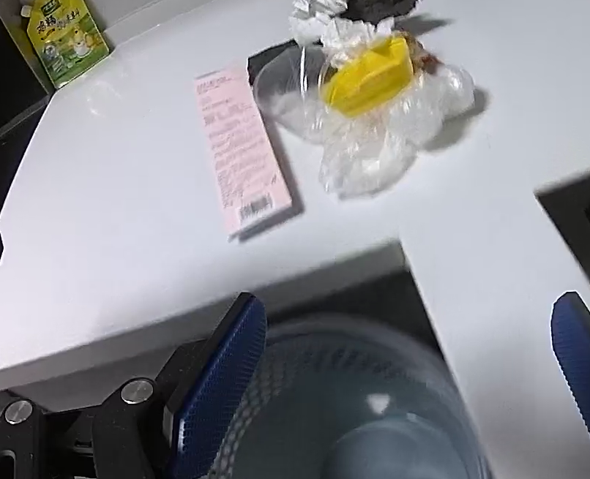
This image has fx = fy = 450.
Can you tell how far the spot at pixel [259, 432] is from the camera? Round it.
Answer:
Roughly 43 cm.
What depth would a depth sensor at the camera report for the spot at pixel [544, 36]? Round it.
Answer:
Roughly 35 cm.
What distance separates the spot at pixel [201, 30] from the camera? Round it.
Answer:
Roughly 61 cm.
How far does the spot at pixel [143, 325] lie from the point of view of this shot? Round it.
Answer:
Roughly 33 cm.
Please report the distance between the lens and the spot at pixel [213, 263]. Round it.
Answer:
Roughly 33 cm.
